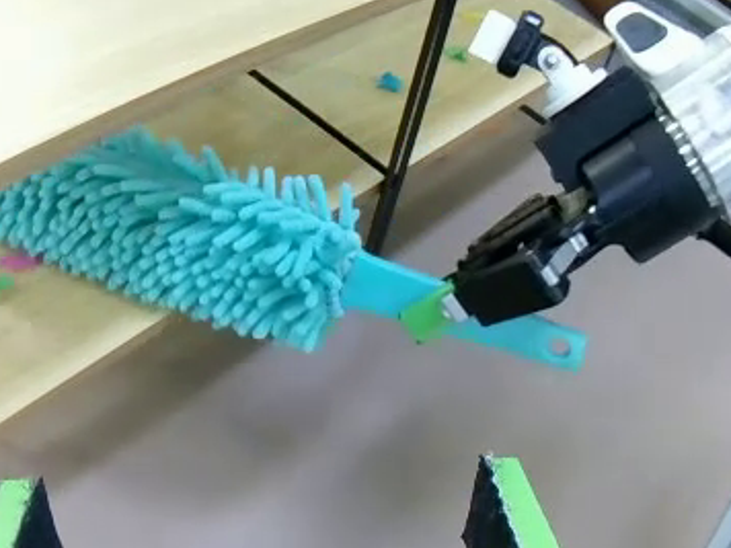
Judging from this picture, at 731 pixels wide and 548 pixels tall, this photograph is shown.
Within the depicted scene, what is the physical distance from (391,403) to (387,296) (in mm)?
239

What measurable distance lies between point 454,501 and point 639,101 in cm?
37.4

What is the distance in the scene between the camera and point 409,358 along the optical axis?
672 millimetres

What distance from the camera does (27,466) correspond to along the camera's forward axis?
0.529 m

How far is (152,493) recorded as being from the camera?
542 mm

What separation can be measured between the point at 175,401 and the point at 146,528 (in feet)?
0.374

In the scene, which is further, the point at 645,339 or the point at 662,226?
the point at 645,339

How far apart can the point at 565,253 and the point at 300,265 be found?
0.140 meters

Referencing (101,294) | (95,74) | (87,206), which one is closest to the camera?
(95,74)

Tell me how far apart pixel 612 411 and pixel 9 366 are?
0.533 m

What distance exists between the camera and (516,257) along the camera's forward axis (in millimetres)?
343

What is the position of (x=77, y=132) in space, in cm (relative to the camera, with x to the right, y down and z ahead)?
(-12.2, -6.2, 29.9)

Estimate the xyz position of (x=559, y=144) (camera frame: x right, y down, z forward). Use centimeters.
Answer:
(9.7, -6.4, 35.8)

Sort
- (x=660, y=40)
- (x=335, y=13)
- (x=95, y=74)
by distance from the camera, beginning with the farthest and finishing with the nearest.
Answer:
(x=335, y=13), (x=660, y=40), (x=95, y=74)

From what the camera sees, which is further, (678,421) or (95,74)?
(678,421)

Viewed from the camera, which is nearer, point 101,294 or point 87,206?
point 87,206

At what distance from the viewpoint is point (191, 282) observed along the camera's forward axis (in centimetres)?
41.7

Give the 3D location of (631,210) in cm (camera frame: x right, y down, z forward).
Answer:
(12.8, -3.1, 34.1)

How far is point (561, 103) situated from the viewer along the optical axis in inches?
14.33

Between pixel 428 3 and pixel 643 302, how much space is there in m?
0.395

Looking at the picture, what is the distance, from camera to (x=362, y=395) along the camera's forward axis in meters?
0.637

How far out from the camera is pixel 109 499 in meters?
0.530

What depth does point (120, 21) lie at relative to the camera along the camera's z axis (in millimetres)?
349
